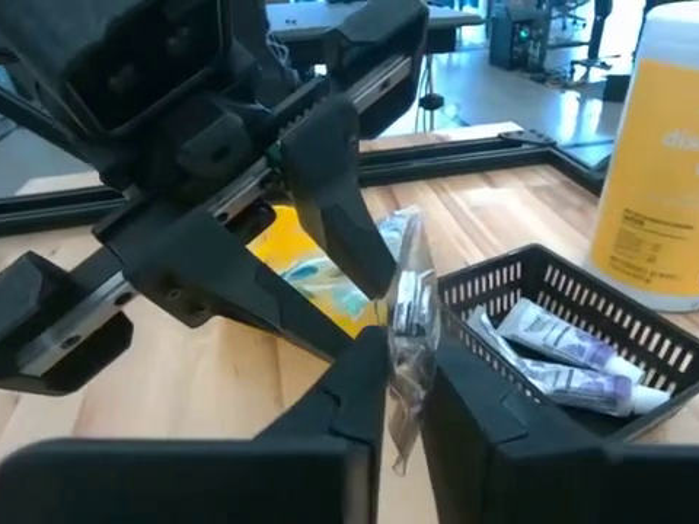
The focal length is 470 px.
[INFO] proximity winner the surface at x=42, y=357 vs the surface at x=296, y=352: surface at x=42, y=357
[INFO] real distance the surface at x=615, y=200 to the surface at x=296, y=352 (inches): 10.9
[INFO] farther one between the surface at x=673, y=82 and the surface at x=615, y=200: surface at x=615, y=200
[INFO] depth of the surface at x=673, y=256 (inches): 13.6
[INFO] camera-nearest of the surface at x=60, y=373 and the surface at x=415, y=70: surface at x=60, y=373
